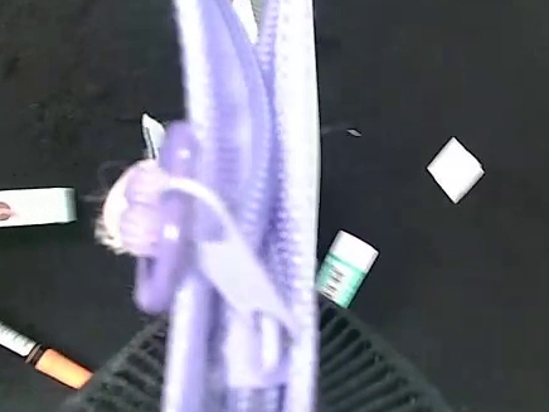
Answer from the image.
### If the short green-capped tube were nudged slightly to the right in the image, would the gap between it and the small white cube near (x=453, y=169) in the photo shrink?
Yes.

### If you packed items into a bag while scanning the picture left to right, would the short green-capped tube go in after the small white cube near (x=453, y=169)?
No.

